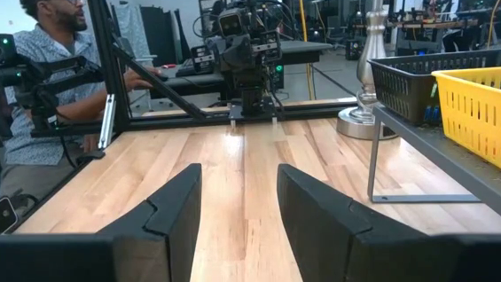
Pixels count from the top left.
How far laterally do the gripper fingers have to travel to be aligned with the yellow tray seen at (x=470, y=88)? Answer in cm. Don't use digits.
seventeen centimetres to the right
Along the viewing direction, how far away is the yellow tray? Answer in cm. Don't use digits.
twenty centimetres
